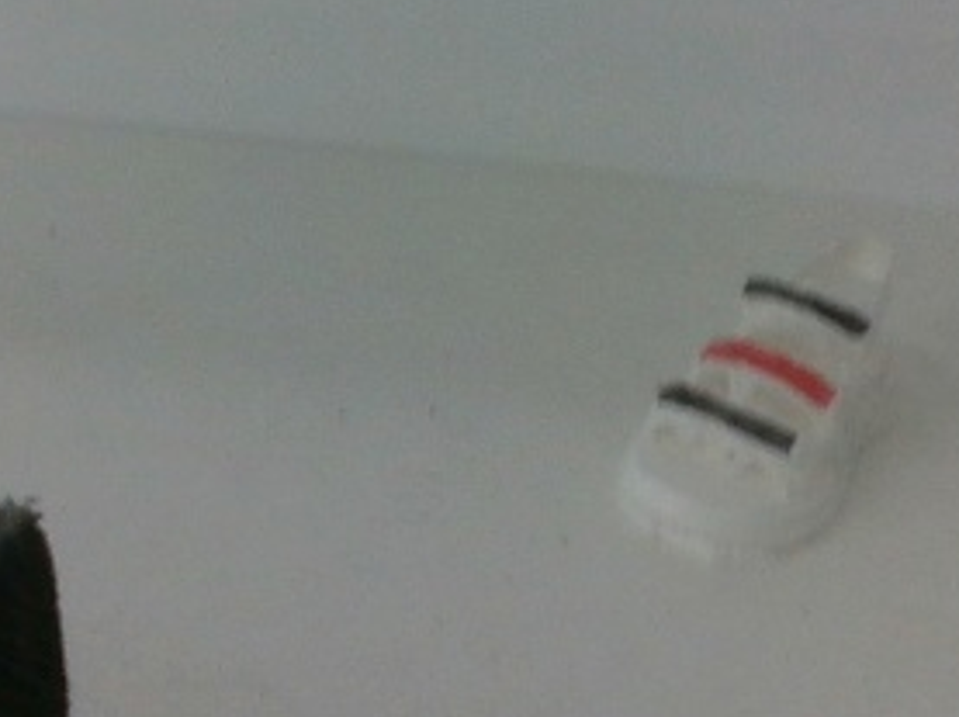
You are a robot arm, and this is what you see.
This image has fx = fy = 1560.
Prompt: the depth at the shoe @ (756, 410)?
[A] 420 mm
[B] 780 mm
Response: A

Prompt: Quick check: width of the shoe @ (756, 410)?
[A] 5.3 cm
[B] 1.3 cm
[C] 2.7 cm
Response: A

